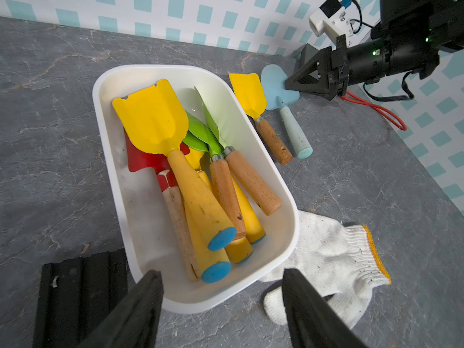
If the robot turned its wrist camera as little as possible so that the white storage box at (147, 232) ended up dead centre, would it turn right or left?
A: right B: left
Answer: B
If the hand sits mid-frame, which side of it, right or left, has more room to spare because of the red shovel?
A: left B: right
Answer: B
